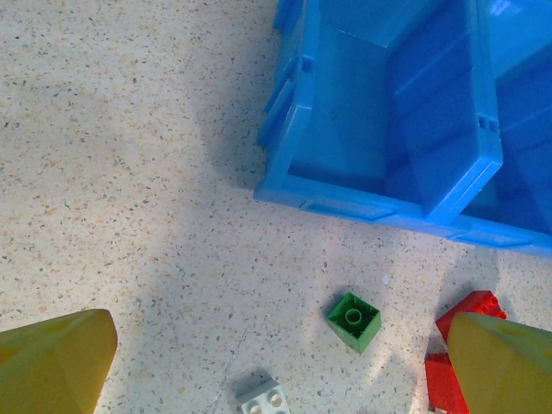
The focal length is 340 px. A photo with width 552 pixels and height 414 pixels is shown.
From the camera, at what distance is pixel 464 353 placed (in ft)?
0.280

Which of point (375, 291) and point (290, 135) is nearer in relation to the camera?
point (290, 135)

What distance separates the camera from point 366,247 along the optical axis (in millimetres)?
320

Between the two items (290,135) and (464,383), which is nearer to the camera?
(464,383)

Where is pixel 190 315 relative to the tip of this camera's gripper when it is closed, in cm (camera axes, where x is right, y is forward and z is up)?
(-6.7, 16.3, -4.9)

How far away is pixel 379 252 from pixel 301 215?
0.086m

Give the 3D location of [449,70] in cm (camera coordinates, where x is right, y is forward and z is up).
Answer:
(15.0, 28.6, 11.7)

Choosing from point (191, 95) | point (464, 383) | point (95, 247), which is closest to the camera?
point (464, 383)

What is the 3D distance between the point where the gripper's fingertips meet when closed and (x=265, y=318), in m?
0.189

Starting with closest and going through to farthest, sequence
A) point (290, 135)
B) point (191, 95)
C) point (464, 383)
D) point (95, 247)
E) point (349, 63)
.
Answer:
point (464, 383) < point (290, 135) < point (95, 247) < point (191, 95) < point (349, 63)

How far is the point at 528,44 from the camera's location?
0.369 m

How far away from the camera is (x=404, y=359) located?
302mm

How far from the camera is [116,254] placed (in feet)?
0.823

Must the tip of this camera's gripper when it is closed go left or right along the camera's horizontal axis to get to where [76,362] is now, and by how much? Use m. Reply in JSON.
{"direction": "left", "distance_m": 0.048}

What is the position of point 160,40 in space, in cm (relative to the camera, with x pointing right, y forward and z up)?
(-10.6, 30.7, 15.3)

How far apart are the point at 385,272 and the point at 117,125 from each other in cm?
27.2

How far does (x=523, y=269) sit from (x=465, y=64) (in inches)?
9.83

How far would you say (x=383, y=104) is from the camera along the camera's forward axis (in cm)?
36.8

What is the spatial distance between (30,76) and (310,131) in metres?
0.241

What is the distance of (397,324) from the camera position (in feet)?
1.013

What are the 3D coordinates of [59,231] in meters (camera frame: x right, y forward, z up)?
(-0.158, 0.243, -0.018)

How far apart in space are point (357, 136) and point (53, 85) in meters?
0.276

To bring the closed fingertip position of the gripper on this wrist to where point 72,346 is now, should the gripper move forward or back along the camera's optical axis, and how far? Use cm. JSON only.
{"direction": "back", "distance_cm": 1.7}

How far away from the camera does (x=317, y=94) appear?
1.129 feet

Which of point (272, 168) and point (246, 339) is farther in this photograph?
point (246, 339)

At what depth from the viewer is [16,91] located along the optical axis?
0.846 feet

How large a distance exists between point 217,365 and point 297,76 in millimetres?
214
